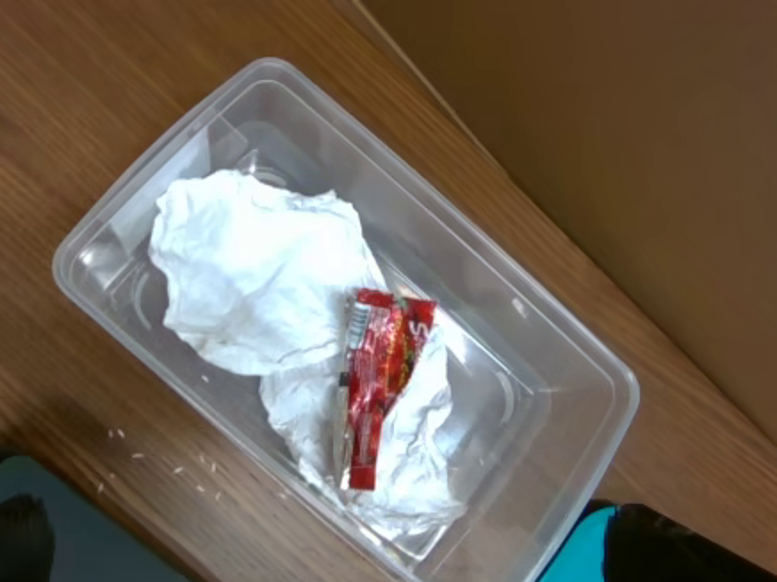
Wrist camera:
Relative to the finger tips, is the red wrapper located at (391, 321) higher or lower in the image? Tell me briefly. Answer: In the image, the red wrapper located at (391, 321) appears higher than the finger tips.
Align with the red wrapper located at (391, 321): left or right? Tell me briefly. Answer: From what I can see, right.
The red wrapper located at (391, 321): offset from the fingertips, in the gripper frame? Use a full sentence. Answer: It's 4.1 cm to the right, 10.4 cm down and 29.0 cm forward.
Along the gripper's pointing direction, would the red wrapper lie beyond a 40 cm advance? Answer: no
